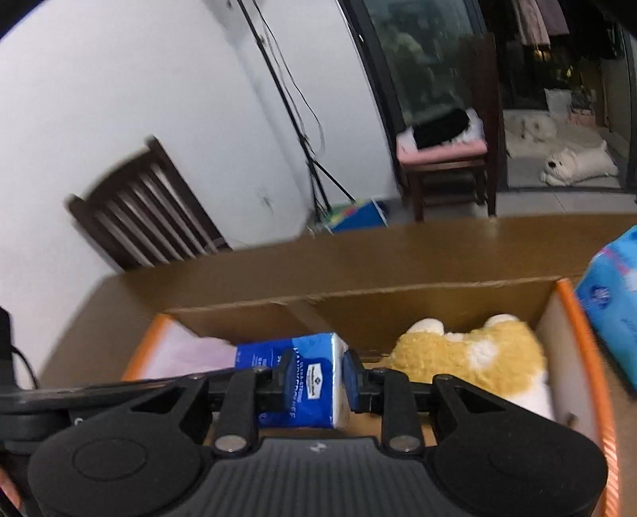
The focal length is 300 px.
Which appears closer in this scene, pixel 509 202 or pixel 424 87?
pixel 424 87

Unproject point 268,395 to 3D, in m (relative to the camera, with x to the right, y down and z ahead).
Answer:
(-0.016, 0.035, 0.091)

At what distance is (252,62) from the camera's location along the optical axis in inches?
46.15

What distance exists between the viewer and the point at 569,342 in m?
0.128

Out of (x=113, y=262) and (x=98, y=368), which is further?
(x=113, y=262)

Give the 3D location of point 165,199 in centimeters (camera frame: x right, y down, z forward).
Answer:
(-47.5, -27.4, 80.1)

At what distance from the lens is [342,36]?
1018 mm

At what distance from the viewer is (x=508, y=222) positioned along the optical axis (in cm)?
28.3

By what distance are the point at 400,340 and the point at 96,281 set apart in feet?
2.565

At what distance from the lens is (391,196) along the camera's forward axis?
1.638 m

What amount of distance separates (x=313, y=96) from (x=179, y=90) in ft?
2.198

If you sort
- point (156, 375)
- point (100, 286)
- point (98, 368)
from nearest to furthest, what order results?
point (156, 375), point (98, 368), point (100, 286)

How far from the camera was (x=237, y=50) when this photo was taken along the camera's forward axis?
112.0 cm

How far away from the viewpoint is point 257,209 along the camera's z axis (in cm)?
134.3

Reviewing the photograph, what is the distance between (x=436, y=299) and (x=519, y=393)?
79 millimetres

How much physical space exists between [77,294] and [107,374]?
15.50 inches

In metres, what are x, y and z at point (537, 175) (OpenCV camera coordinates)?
(1.411, -0.730, 1.430)

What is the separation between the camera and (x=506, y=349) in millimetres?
139

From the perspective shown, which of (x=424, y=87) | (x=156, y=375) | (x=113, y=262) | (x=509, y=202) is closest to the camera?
(x=156, y=375)

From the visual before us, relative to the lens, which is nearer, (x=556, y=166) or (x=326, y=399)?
(x=326, y=399)

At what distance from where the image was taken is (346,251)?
34.2 centimetres

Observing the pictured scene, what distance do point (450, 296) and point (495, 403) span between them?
109 mm

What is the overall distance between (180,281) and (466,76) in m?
1.635
